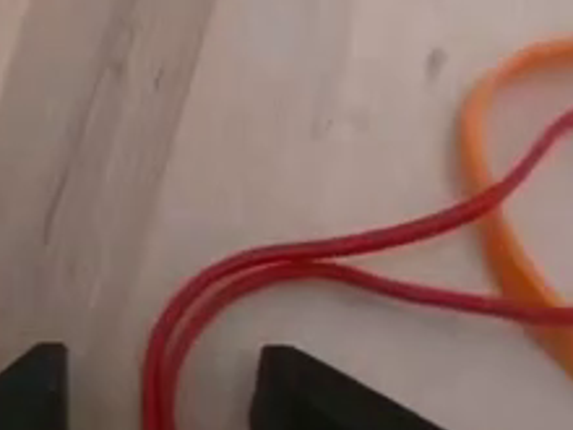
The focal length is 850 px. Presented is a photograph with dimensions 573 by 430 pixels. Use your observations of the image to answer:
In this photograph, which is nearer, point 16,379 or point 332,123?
point 16,379

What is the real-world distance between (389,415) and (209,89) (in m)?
0.049

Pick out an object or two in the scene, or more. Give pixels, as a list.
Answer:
- orange band [477,157]

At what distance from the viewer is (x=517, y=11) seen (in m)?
0.120

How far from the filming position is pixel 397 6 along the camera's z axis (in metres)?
0.118

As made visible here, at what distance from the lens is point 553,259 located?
0.113 meters

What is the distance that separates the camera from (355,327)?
0.108 m

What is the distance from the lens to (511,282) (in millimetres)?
111

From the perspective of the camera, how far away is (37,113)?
0.109 m

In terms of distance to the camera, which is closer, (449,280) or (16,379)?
(16,379)

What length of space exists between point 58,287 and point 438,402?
4.8cm

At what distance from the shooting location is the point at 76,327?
4.07 inches

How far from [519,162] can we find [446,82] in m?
0.014

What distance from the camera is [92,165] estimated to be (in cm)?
10.8

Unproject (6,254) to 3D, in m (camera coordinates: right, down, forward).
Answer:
(-0.036, 0.005, 0.104)

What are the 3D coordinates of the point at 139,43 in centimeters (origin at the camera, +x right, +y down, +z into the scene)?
(-2.0, -2.3, 11.3)
